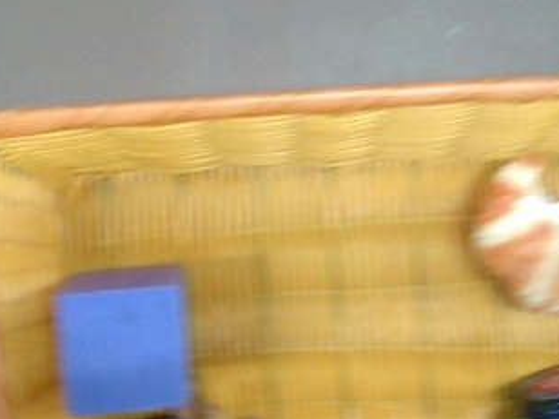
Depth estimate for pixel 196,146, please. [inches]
around 14.2 in
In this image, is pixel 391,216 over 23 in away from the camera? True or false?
false
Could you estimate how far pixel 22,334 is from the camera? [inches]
around 13.9 in
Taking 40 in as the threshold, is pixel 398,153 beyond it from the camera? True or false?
false
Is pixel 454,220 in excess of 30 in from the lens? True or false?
false
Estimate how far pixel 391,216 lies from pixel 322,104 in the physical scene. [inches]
around 3.9 in
